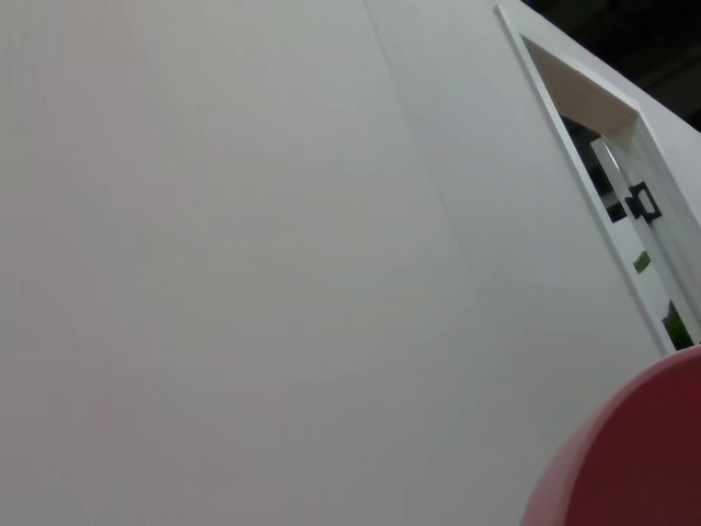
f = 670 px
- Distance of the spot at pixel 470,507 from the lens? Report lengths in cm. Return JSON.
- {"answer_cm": 61.9}
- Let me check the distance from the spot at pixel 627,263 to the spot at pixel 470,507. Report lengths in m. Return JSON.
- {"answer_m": 0.703}
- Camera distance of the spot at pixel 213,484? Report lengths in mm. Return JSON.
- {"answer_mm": 450}
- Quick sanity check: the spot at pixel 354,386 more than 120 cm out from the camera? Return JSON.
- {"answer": false}
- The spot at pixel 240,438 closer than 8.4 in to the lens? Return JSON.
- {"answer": false}
